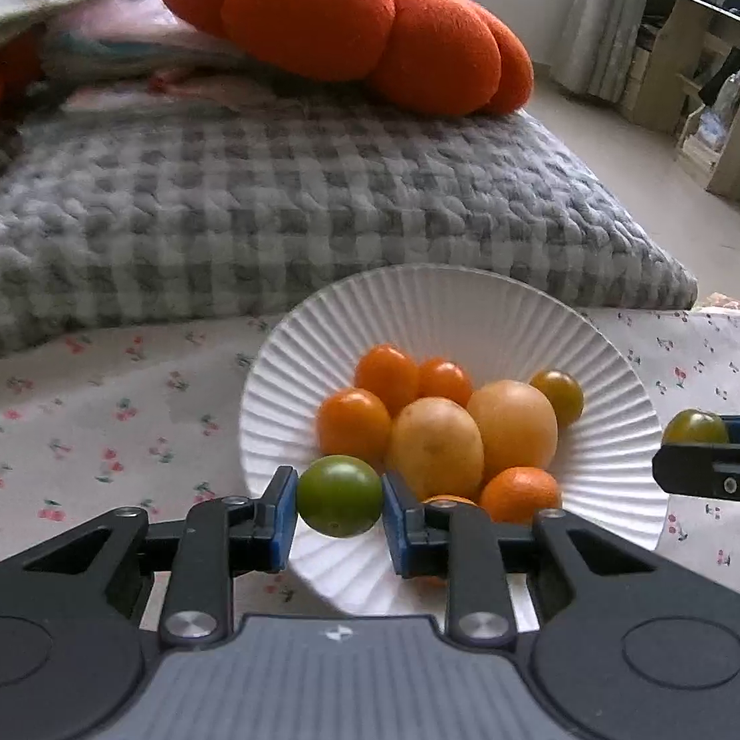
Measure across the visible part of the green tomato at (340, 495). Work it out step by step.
Actual size ≈ 2.6 cm
Opposite edges: (340, 455), (340, 538)
Size in pixels = 538 - 455 = 83 px
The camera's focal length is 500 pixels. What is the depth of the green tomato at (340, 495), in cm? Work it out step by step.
Distance = focal length * actual size / size in pixels = 500 * 2.6 / 83 = 15.7 cm
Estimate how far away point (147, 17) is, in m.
0.384
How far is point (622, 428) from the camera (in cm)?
23.2
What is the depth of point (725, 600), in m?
0.050
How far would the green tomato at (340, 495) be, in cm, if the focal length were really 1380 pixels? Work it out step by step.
Distance = focal length * actual size / size in pixels = 1380 * 2.6 / 83 = 43.2 cm
